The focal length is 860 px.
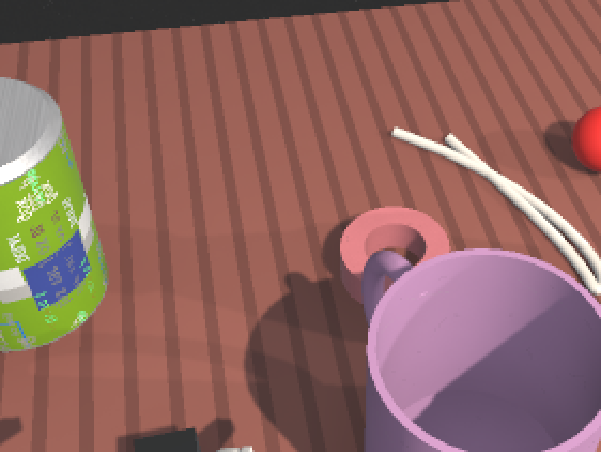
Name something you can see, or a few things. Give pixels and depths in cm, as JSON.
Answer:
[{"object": "mug", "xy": [480, 390], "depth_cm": 40.0}]

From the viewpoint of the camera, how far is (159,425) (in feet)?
1.329

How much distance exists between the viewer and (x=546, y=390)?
0.369m

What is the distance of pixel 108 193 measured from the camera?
1.656 feet

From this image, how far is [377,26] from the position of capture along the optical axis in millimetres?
608

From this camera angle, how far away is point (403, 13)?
618mm

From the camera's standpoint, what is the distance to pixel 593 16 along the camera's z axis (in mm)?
612
